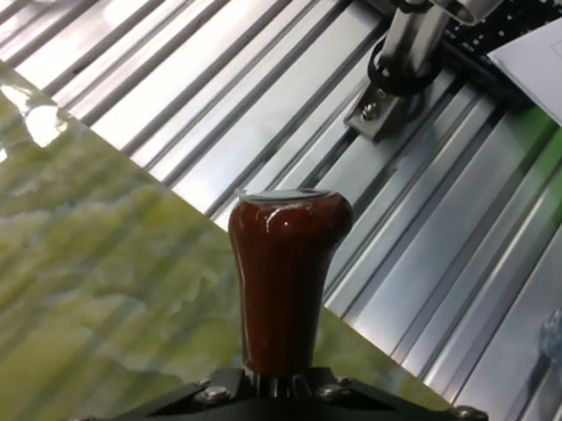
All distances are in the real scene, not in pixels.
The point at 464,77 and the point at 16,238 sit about 36.4 cm from each other.
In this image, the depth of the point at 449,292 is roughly 41.6 cm.
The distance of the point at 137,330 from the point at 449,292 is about 21.2 cm.
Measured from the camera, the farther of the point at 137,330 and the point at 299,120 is the point at 299,120.
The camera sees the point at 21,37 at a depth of 47.7 cm.
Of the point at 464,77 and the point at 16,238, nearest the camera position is the point at 16,238.
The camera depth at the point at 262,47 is 49.3 cm.
